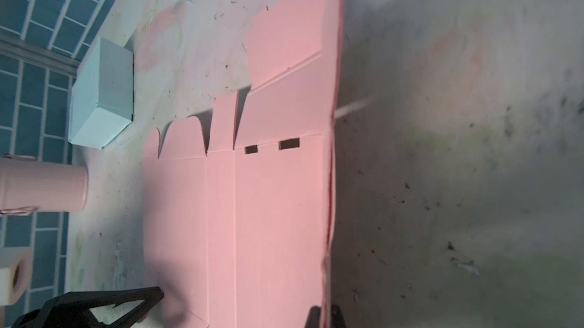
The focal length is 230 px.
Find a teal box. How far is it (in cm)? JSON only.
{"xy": [101, 93], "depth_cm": 32.3}
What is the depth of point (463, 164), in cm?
11.0
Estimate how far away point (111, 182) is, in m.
0.389
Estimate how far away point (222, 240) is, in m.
0.190
